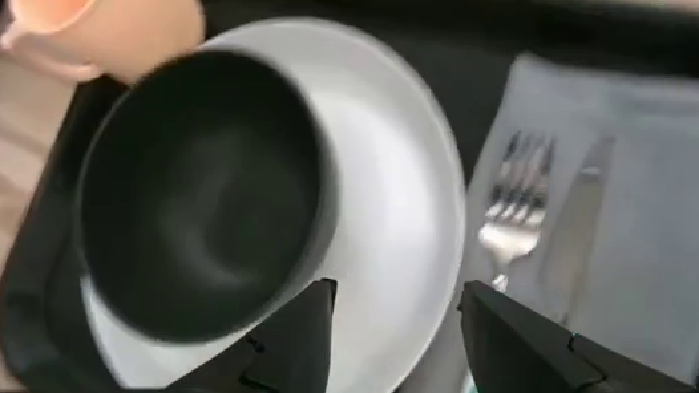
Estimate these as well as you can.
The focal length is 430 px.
**Please report the left/right offset of the fork at (513, 205) from the gripper. [cm] A rough figure will do.**
For the fork at (513, 205): 7 cm to the right.

**What advance is still needed to bring the fingertips level with the fork at (513, 205)? [cm] A rough figure will do.**
About 12 cm along the axis.

**Relative to my fingertips, how far to the side is the grey napkin at (686, 221)? [cm] A rough figure will do.**
It comes to 14 cm to the right.

**The grey napkin at (686, 221) — how far ahead of the fingertips along the approach axis? [cm] A rough figure will do.**
About 9 cm along the axis.

